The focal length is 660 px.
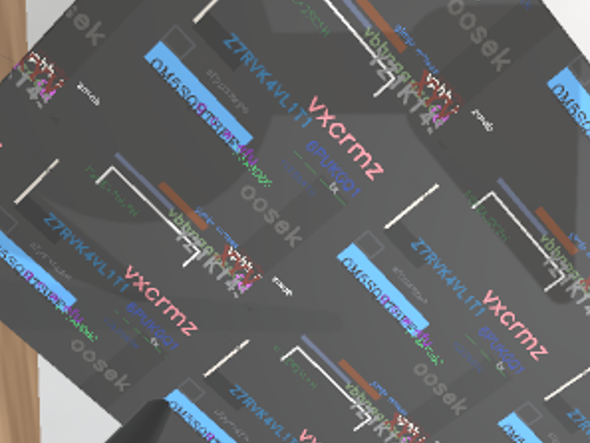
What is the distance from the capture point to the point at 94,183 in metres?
0.164

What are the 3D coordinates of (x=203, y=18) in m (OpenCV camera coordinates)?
(-0.020, -0.044, 0.147)

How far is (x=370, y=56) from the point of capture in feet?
0.474

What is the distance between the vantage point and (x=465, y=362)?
0.544ft

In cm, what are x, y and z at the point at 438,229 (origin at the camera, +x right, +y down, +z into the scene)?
(3.4, 0.2, 15.5)

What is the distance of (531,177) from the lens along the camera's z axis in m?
0.148

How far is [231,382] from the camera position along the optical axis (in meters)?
0.177

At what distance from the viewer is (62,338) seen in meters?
0.180

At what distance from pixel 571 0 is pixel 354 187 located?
12.3cm

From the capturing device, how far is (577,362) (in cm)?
16.1

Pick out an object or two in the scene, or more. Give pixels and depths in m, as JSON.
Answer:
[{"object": "box", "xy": [368, 241], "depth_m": 0.159}]

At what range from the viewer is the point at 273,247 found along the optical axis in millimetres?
163
